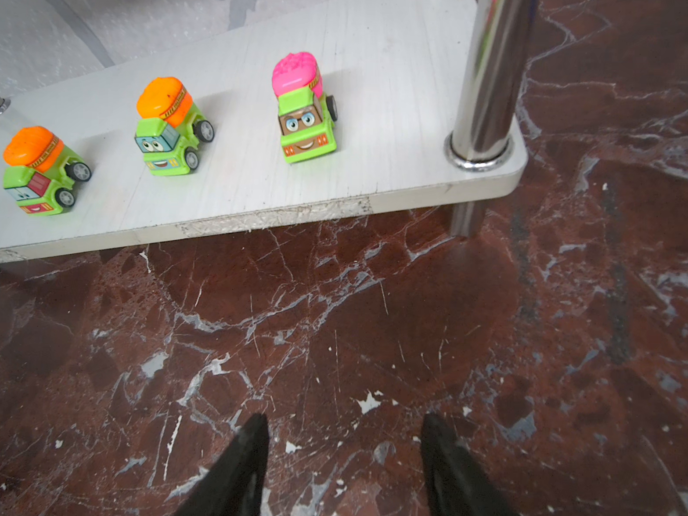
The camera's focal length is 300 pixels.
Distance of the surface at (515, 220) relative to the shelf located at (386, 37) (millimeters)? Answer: Roughly 146 millimeters.
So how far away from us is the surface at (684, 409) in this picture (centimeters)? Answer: Around 13.8 centimeters.
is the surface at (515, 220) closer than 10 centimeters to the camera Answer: No.
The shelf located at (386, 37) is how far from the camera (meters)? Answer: The depth is 0.205 meters.
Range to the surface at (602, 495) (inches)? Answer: Looks like 5.2 inches.
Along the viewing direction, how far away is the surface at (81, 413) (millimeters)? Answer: Looks like 209 millimeters.
